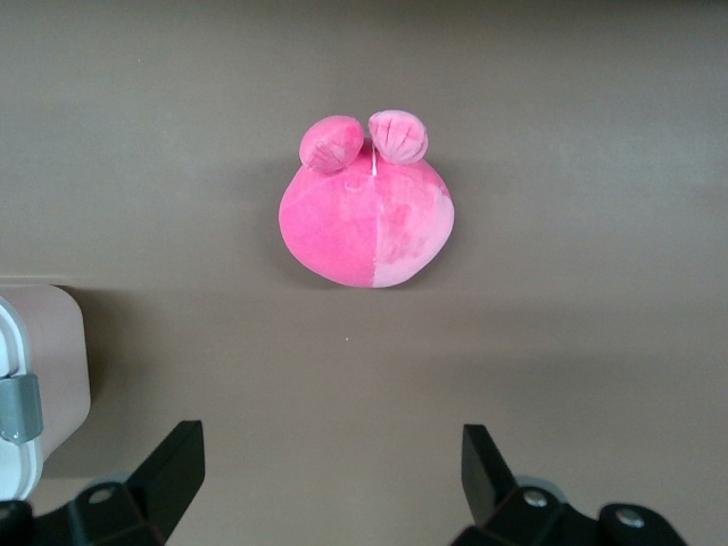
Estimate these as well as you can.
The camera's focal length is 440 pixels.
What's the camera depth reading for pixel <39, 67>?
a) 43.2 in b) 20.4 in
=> b
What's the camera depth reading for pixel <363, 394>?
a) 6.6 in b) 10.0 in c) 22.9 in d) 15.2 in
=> c
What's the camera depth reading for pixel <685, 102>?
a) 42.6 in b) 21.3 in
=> b
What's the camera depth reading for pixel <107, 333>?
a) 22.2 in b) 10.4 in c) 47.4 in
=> a
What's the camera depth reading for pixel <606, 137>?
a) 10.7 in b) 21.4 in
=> b
